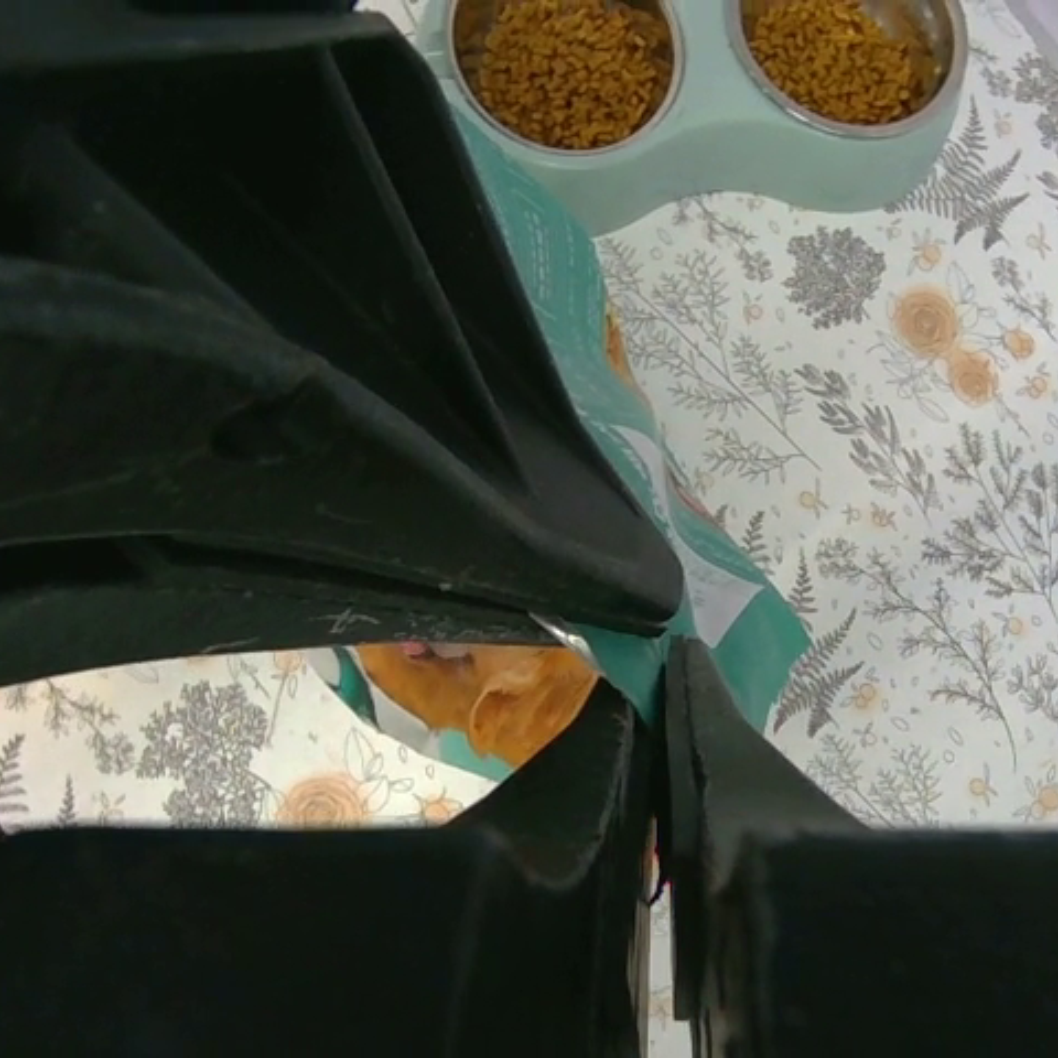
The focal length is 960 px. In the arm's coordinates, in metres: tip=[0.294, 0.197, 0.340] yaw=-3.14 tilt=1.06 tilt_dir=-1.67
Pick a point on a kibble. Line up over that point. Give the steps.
Kibble: at (578, 54)
Going straight down, the gripper lands at: (549, 695)
Error right in the image ≈ 0.007 m
Error up in the image ≈ 0.326 m
Image right, in the arm's axes = (cos(yaw), sin(yaw)) = (cos(-3.14), sin(-3.14)) = (-1.000, -0.002)
Image up, in the arm's axes = (-sin(yaw), cos(yaw)) = (0.002, -1.000)
Move = error right × image right + error up × image up = 0.007 × (-1.000, -0.002) + 0.326 × (0.002, -1.000) = (-0.006, -0.326) m
Goal = tip + move = (0.294, 0.197) + (-0.006, -0.326) = (0.288, -0.129) m
Length of the move = √((-0.006)² + (-0.326)²) = 0.326 m
Already lined up (within 0.02 m)? 0.326 ≥ 0.02, so no
